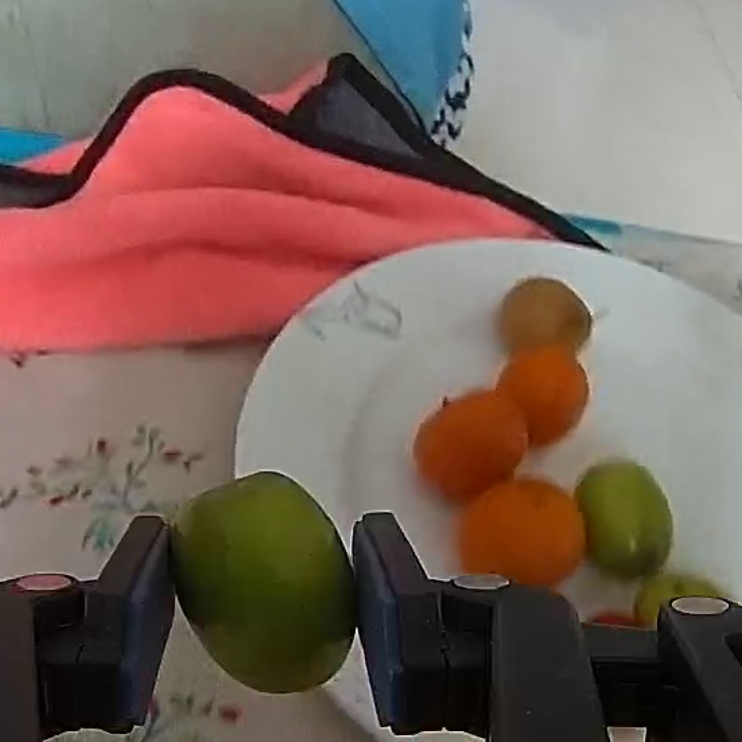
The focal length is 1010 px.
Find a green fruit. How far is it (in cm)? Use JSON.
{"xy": [265, 586], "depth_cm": 13.3}
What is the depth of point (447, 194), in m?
0.342
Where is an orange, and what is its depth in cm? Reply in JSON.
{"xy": [520, 531], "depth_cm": 24.3}
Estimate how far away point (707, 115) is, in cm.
119.6
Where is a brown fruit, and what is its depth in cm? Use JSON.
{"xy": [542, 311], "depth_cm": 30.3}
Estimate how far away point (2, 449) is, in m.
0.278
